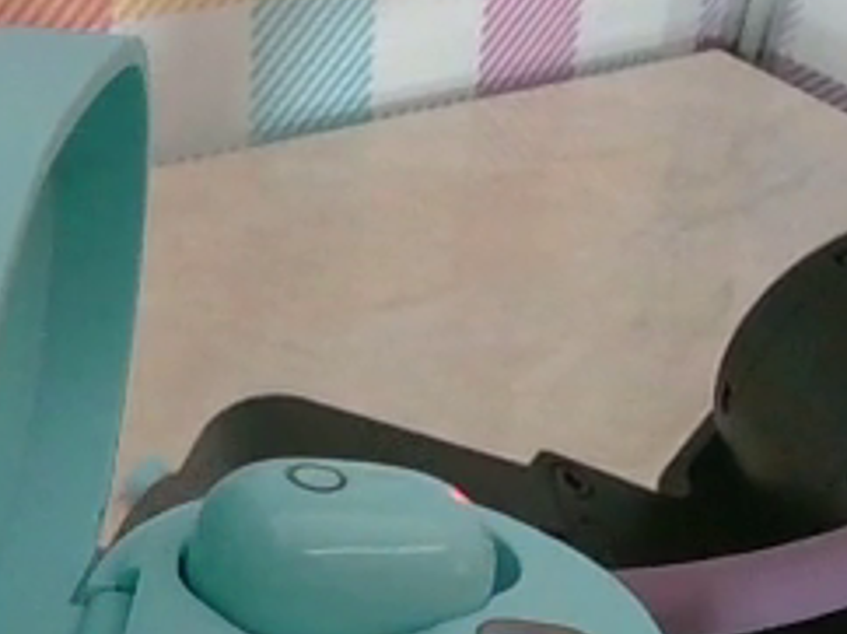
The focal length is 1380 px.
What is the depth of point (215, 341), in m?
0.638
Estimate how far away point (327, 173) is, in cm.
78.9
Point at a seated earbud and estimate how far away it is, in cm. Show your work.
Pixel: (330, 562)
Opposite edges: (183, 556), (495, 556)
Size in pixels = 495 - 183 = 312 px
True size: about 2.1 cm
Distance = focal length * true size / size in pixels = 1380 * 2.1 / 312 = 9.3 cm
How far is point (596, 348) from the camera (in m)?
0.661
